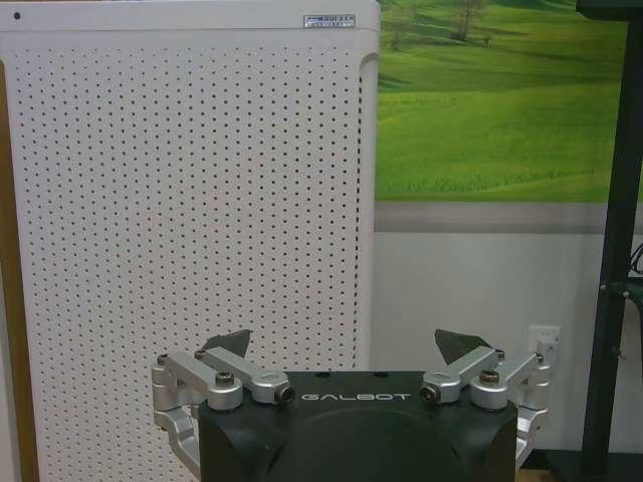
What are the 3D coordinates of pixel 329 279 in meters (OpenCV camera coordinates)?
(0.011, 0.047, 0.585)

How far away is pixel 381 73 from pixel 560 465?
1139 millimetres

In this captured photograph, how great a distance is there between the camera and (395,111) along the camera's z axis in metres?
1.048

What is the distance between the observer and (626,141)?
891 millimetres

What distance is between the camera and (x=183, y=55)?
556 mm

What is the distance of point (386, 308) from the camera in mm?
1127

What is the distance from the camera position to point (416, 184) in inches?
42.14

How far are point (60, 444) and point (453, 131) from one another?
1.080 meters

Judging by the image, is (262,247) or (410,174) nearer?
(262,247)

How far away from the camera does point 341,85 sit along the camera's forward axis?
54.9 cm

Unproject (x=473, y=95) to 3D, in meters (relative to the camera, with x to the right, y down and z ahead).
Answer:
(0.398, -0.398, 1.028)

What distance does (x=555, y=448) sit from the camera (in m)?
1.142

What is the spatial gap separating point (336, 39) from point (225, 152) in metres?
0.220

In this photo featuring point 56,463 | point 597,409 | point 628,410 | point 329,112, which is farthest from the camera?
point 628,410

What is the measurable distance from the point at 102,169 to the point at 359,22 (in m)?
0.425

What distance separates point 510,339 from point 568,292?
0.662 ft

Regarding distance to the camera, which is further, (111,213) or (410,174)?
(410,174)

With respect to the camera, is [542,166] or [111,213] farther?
[542,166]

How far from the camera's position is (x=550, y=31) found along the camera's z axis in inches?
39.08

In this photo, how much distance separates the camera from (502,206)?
41.81 inches

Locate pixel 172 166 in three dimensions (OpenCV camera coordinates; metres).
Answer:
(-0.218, -0.119, 0.575)

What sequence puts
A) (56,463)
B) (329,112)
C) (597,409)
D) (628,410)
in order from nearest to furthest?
(329,112)
(56,463)
(597,409)
(628,410)

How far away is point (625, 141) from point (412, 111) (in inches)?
19.38
